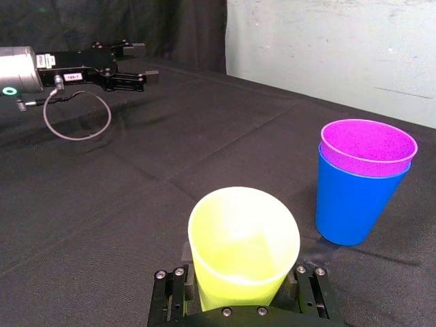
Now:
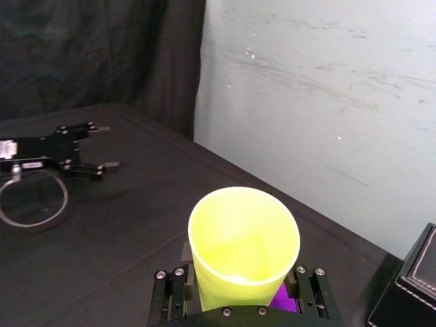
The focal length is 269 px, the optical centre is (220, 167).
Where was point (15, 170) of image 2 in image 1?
[57, 80]
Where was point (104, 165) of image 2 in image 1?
[144, 74]
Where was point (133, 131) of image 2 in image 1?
[165, 74]
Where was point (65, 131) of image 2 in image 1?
[100, 46]
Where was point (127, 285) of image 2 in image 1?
[182, 183]
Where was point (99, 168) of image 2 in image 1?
[140, 76]
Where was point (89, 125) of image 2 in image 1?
[123, 42]
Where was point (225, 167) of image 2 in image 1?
[265, 90]
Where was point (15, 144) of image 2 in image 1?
[53, 57]
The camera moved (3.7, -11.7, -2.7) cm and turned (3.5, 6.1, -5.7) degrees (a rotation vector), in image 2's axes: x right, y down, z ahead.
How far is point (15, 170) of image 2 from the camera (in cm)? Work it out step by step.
Same point in image 1: (57, 80)
Lens distortion: small
Without the rotation = (57, 80) rotated by (-3.5, -6.1, 5.7) degrees = (28, 74)
Shift in y = 74 - 170 = -96 px
Pixels from centre = 74 - 167 = -93 px
Depth = (focal length * move down - pixels from centre * move ahead) / shift = (269 * (-11.7) - (-93) * (-2.7)) / (-96) = (-3147.3 - 251.1) / (-96) = -3398.4 / (-96) = 35.4 cm
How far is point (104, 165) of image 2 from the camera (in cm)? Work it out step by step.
Same point in image 1: (144, 74)
Lens distortion: small
Without the rotation = (144, 74) rotated by (-3.5, -6.1, 5.7) degrees = (123, 81)
Shift in y = 81 - 165 = -84 px
Pixels from centre = 81 - 167 = -86 px
Depth = (focal length * move down - pixels from centre * move ahead) / shift = (269 * (-11.7) - (-86) * (-2.7)) / (-84) = (-3147.3 - 232.2) / (-84) = -3379.5 / (-84) = 40.2 cm
